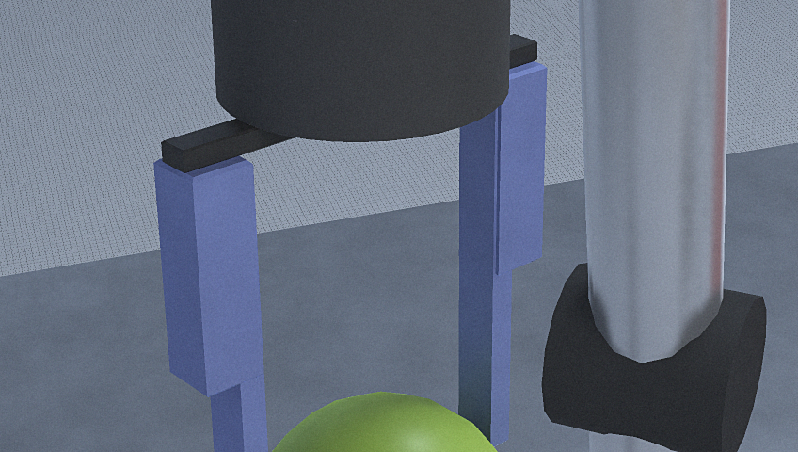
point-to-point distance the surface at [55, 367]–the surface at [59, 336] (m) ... 0.039
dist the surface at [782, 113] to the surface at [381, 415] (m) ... 2.527
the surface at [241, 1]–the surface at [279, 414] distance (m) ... 0.709
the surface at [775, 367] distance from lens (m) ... 1.113
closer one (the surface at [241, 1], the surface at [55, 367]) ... surface at [241, 1]
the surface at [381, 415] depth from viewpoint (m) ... 0.474
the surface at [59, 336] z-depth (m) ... 1.177
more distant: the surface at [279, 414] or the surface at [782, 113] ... surface at [782, 113]
